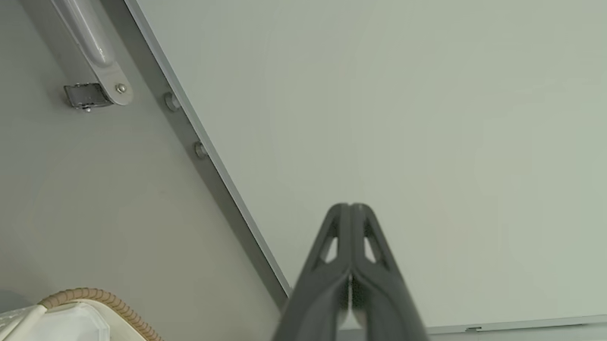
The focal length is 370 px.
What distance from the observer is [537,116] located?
0.529 meters

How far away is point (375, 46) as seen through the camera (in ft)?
1.825

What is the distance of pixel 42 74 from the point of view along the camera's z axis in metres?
0.544

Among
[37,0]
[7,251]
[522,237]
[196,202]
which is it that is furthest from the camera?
[196,202]

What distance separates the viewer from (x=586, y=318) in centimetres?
68.4

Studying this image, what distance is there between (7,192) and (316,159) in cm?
44.2

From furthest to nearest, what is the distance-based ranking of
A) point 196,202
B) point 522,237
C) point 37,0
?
point 196,202 → point 522,237 → point 37,0

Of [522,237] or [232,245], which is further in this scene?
[232,245]

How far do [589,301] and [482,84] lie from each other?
0.517 m

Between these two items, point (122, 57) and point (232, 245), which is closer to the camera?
point (122, 57)

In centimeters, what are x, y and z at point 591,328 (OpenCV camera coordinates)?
(60.9, 33.4, 69.0)

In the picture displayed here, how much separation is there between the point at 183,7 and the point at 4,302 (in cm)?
47.3

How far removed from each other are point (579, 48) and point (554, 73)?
41 mm

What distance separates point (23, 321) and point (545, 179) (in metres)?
0.708

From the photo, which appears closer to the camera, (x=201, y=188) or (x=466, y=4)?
(x=466, y=4)

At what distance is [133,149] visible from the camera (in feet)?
2.147

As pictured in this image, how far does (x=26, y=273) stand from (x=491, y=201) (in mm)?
694

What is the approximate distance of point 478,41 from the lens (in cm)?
50.8

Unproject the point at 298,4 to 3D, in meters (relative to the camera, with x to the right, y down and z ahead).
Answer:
(-0.006, -0.245, 0.558)

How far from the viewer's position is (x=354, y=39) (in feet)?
1.836

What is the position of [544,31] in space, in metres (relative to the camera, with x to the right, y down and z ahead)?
(0.325, -0.190, 0.473)

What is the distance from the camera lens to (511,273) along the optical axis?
2.246 ft

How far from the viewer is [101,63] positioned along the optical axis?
0.539 m
